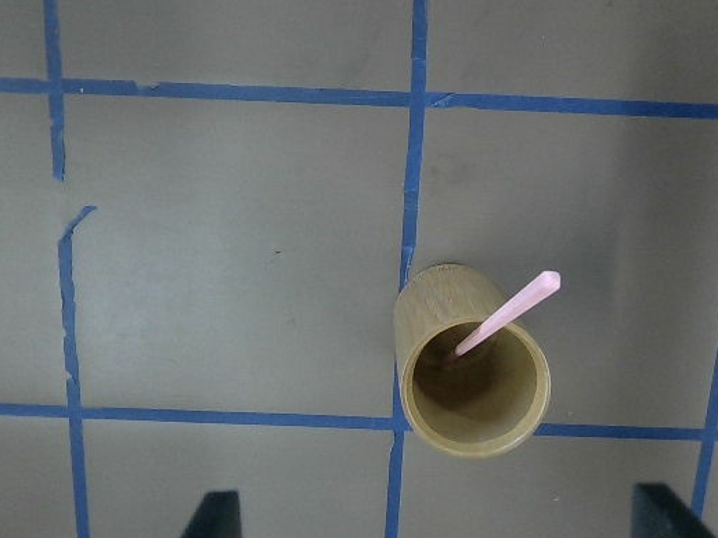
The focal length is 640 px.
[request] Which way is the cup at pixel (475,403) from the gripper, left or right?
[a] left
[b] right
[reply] [b]
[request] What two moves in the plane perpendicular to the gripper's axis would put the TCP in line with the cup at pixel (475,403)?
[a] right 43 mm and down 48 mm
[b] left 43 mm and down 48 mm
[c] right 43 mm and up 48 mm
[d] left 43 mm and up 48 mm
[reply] [a]
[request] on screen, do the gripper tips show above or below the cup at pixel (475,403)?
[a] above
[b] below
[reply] [b]
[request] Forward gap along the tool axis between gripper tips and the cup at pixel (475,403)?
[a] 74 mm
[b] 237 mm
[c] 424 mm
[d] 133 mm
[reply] [b]
